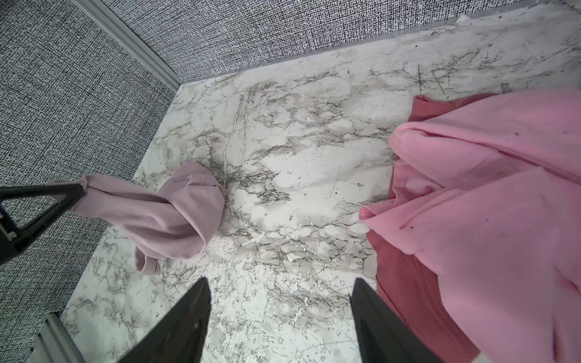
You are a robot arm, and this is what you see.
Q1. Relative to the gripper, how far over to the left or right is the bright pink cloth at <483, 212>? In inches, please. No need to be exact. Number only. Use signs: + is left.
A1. -6

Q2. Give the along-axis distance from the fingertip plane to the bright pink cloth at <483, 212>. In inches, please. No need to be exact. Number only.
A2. 2

